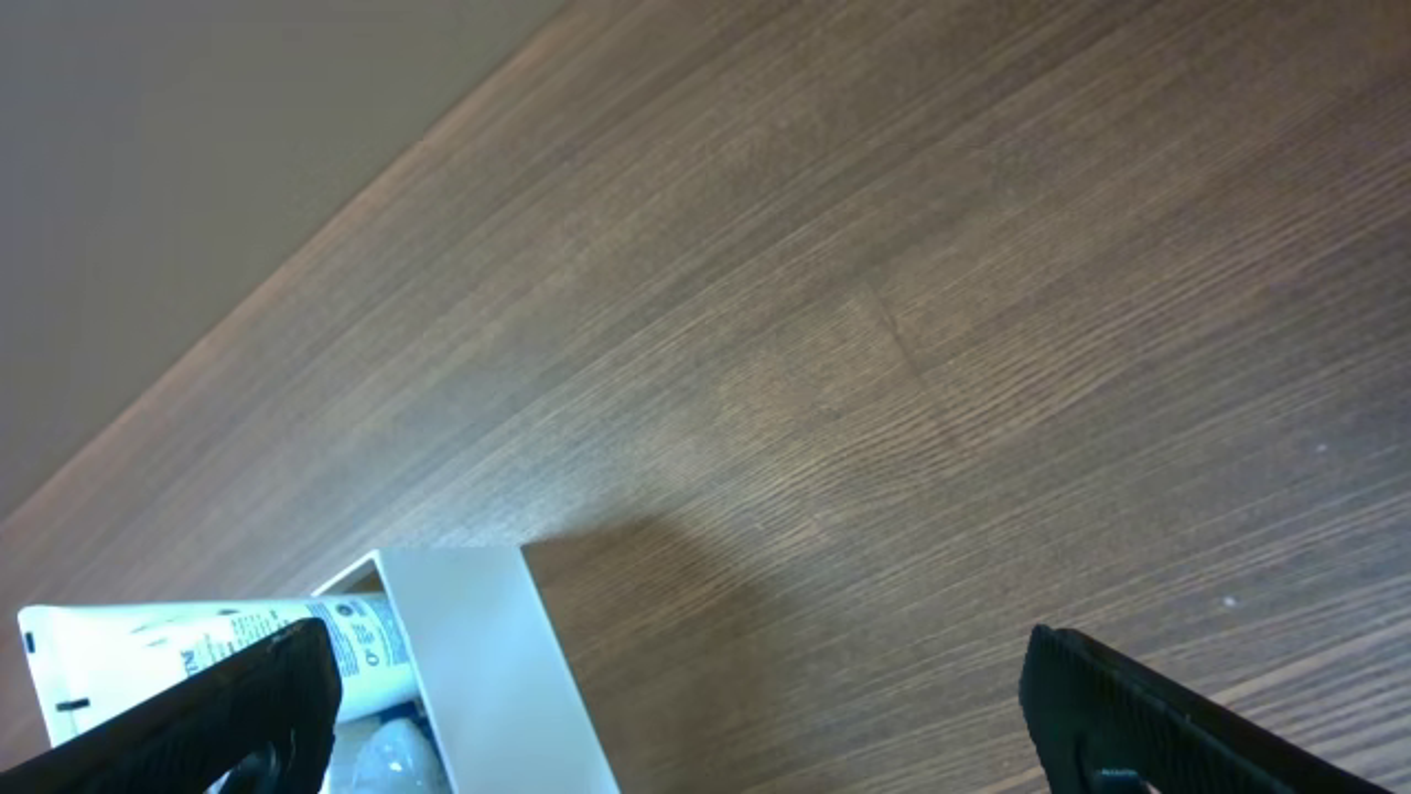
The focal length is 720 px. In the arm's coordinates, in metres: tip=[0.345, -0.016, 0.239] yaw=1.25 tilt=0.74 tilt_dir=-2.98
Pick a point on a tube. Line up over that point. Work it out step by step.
Tube: at (111, 653)
Spot straight below the gripper: (922, 581)
Offset right in the picture ≈ -0.238 m
Offset up in the picture ≈ -0.022 m
Picture right, in the arm's axes = (cos(yaw), sin(yaw)) = (cos(1.25), sin(1.25)) = (0.315, 0.949)
Picture up, in the arm's axes = (-sin(yaw), cos(yaw)) = (-0.949, 0.315)
Move = offset right × picture right + offset up × picture up = -0.238 × (0.315, 0.949) + (-0.022) × (-0.949, 0.315) = (-0.054, -0.233) m
Target = tip + move = (0.345, -0.016) + (-0.054, -0.233) = (0.291, -0.249) m
Distance to move = √((-0.054)² + (-0.233)²) = 0.239 m
Lined up already (within 0.02 m)? 0.239 ≥ 0.02, so no
